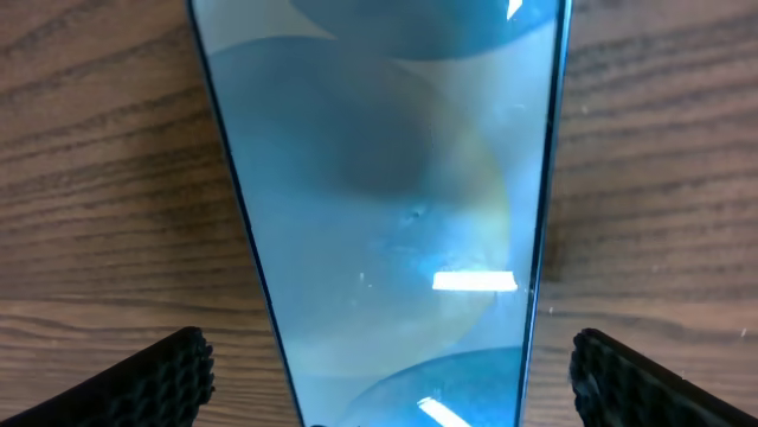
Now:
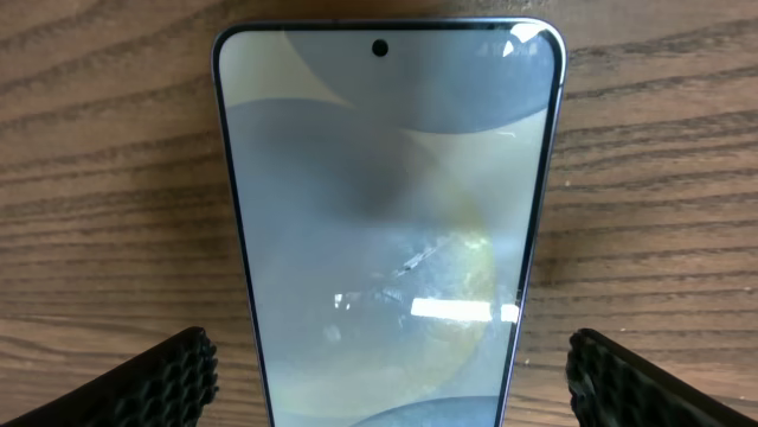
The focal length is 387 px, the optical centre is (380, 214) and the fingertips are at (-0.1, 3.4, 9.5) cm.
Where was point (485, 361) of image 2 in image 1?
[505, 315]
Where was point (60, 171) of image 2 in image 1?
[54, 144]
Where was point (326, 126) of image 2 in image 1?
[317, 66]
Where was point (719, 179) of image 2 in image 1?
out of view
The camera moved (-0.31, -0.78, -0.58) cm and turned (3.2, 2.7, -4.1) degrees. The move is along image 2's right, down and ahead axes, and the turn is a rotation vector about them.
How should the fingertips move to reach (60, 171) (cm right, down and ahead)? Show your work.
Same point in image 1: (54, 144)
Lens distortion: small
Without the rotation = (54, 144) rotated by (-3.2, -2.7, 4.1) degrees = (31, 139)
Shift in y = 139 - 171 = -32 px
Pixels from centre = 139 - 214 = -75 px
Depth = (focal length · move down - pixels from centre · move ahead) / shift = (387 · (-0.78) - (-75) · (-0.58)) / (-32) = (-301.86 - 43.5) / (-32) = -345.36 / (-32) = 10.8 cm
Right of the camera = (x - centre x) · depth / focal length = (60 - 380) · 10.8 / 387 = -8.9 cm
Down from the camera = (y - centre y) · depth / focal length = (171 - 214) · 10.8 / 387 = -1.2 cm
Offset = (right, down, depth) - fingertips = (-8.9, -1.2, 10.8) - (-0.1, 3.4, 9.5) = (-8.8, -4.6, 1.3) cm
If I closed now, would that point be between the fingertips? no
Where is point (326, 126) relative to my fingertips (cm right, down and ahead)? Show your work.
Same point in image 1: (317, 66)
Lens distortion: small
Without the rotation = (317, 66) rotated by (-3.2, -2.7, 4.1) degrees = (309, 85)
Shift in y = 85 - 126 = -41 px
Pixels from centre = 85 - 214 = -129 px
Depth = (focal length · move down - pixels from centre · move ahead) / shift = (387 · (-0.78) - (-129) · (-0.58)) / (-41) = (-301.86 - 74.82) / (-41) = -376.68 / (-41) = 9.2 cm
Right of the camera = (x - centre x) · depth / focal length = (326 - 380) · 9.2 / 387 = -1.3 cm
Down from the camera = (y - centre y) · depth / focal length = (126 - 214) · 9.2 / 387 = -2.1 cm
Offset = (right, down, depth) - fingertips = (-1.3, -2.1, 9.2) - (-0.1, 3.4, 9.5) = (-1.2, -5.5, -0.3) cm
If I closed now, would that point be between the fingertips? no
